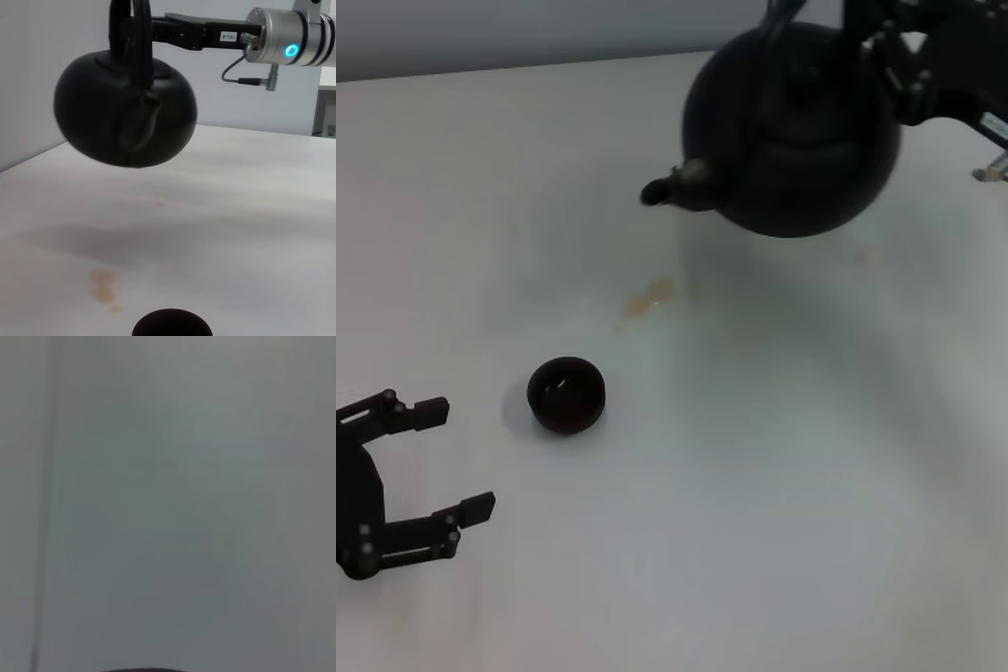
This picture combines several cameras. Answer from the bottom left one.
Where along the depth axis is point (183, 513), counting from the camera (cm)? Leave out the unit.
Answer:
52.7
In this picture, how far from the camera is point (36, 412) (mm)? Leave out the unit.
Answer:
638
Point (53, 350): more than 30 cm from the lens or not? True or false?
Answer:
True.
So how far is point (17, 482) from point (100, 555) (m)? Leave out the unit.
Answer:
0.137
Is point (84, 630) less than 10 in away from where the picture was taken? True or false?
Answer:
False.
